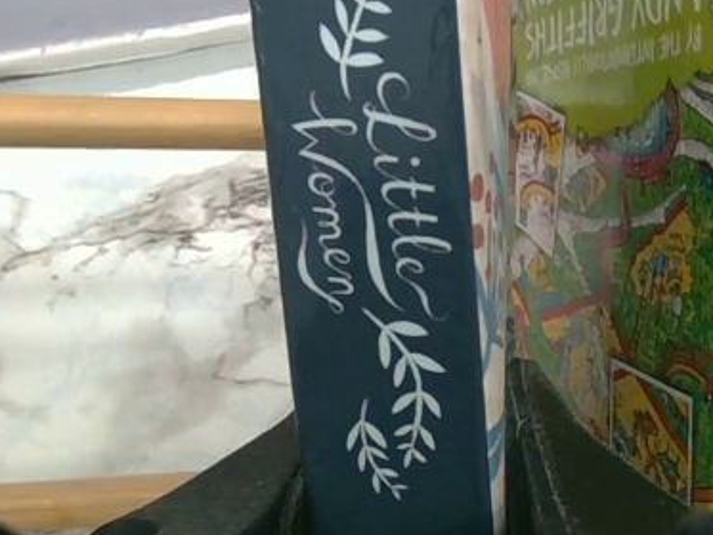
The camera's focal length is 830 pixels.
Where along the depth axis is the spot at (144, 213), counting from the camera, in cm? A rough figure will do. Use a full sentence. The spot at (144, 213) sits 38 centimeters from the camera.
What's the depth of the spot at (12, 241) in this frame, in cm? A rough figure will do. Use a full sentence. In this image, the depth of the spot at (12, 241) is roughly 37 centimeters.
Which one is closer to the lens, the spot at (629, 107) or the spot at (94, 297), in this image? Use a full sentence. When the spot at (629, 107) and the spot at (94, 297) are compared by distance to the camera, the closer is the spot at (629, 107).
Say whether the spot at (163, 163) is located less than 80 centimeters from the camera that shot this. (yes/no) Yes.
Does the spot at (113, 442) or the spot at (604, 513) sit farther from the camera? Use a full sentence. Between the spot at (604, 513) and the spot at (113, 442), the one that lies farther from the camera is the spot at (113, 442).
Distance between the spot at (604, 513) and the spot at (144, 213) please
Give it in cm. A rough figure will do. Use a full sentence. A string stretched from the spot at (604, 513) to the spot at (144, 213) would measure 33 centimeters.
